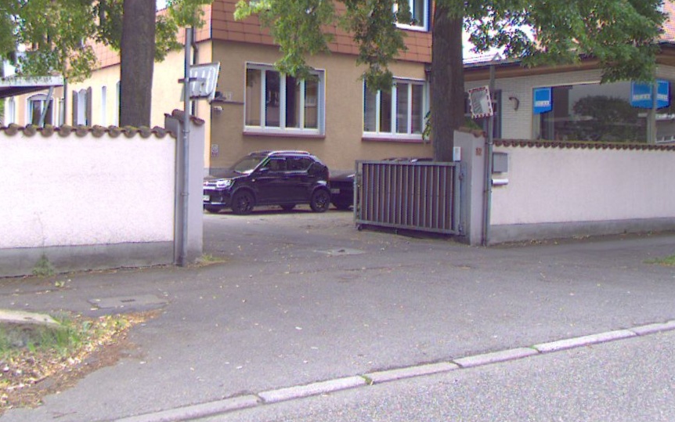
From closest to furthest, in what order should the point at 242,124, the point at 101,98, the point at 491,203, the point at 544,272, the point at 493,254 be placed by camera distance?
the point at 544,272, the point at 493,254, the point at 491,203, the point at 242,124, the point at 101,98

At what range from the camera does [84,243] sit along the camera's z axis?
9411 mm

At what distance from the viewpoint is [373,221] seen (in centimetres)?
1537

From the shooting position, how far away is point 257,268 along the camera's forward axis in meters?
9.55

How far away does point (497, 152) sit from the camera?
14.0 m

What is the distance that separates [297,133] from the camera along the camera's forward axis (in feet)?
74.6

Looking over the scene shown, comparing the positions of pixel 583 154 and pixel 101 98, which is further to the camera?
pixel 101 98

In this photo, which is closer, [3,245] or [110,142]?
[3,245]

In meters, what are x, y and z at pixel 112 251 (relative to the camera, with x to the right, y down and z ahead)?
(-2.87, 0.51, 9.61)

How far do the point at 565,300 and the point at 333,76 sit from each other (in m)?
15.6

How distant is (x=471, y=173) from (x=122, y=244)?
21.4ft

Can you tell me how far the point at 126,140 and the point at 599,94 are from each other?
24.5m

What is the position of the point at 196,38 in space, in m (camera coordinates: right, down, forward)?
(-3.95, -4.63, 21.06)

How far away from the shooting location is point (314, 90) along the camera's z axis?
23151 mm

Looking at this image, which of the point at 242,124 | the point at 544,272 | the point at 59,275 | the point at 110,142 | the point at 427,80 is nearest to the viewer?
the point at 59,275

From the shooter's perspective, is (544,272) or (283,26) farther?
(283,26)

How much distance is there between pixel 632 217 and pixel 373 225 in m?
5.56

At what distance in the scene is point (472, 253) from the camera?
1189cm

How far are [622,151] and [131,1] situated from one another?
1053 centimetres

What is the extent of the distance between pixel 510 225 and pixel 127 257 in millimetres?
7480

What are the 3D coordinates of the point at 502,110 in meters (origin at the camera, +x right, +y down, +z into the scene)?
(4.92, -2.99, 24.24)

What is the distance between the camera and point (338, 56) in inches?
925

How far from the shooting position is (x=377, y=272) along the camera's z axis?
9.75m
